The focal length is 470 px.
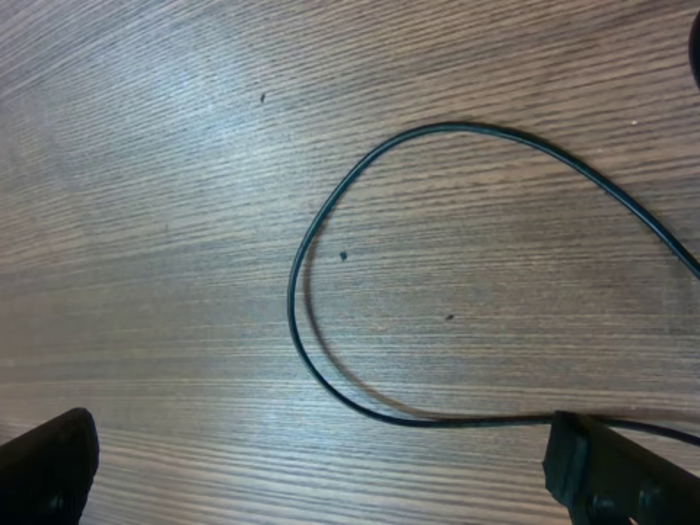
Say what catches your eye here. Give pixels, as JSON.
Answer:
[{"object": "single cable", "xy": [454, 127]}]

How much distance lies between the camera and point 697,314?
174 millimetres

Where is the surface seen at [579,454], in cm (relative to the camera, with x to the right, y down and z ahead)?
(4.2, 3.5, 8.7)

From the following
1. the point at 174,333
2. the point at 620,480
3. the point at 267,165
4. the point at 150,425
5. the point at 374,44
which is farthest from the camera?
the point at 150,425

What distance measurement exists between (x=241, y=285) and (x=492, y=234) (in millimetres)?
126

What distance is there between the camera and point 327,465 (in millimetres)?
259

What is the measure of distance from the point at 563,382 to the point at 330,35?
0.171 meters

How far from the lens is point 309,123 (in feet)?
0.668

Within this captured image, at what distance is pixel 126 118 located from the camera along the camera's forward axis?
0.778 ft

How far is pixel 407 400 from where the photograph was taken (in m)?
0.228

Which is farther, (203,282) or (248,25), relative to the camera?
(203,282)

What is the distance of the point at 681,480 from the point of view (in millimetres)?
68

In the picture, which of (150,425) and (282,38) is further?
(150,425)

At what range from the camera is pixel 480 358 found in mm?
208

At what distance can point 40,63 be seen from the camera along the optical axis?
0.246m

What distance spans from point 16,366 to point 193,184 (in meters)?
0.231

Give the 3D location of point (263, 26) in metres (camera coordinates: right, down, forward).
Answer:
(-0.037, -0.100, 0.198)

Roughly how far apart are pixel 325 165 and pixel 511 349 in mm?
111
